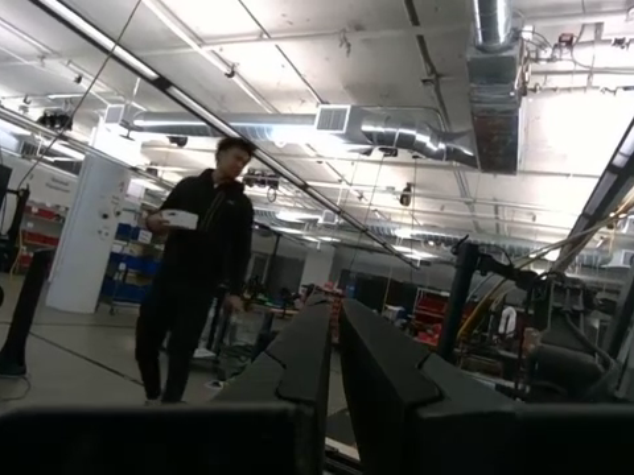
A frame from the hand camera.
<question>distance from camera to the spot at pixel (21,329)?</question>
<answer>The spot at pixel (21,329) sits 2.98 m from the camera.</answer>
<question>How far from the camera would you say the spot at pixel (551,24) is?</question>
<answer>The depth of the spot at pixel (551,24) is 2.72 m.</answer>
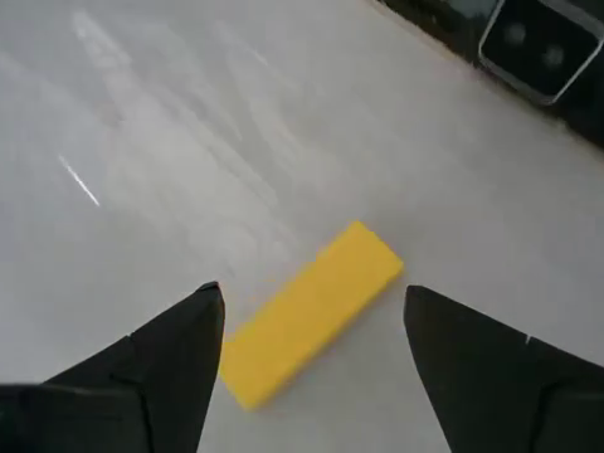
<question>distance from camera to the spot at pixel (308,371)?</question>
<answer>The spot at pixel (308,371) sits 0.20 m from the camera.</answer>
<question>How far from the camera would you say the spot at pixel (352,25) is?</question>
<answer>The depth of the spot at pixel (352,25) is 0.25 m.</answer>
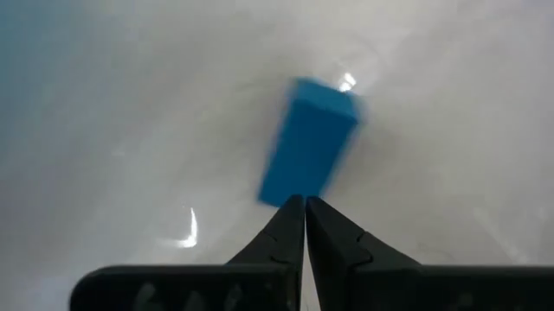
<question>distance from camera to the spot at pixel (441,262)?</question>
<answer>The spot at pixel (441,262) sits 0.17 m from the camera.</answer>
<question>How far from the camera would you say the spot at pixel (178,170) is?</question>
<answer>The depth of the spot at pixel (178,170) is 0.15 m.</answer>
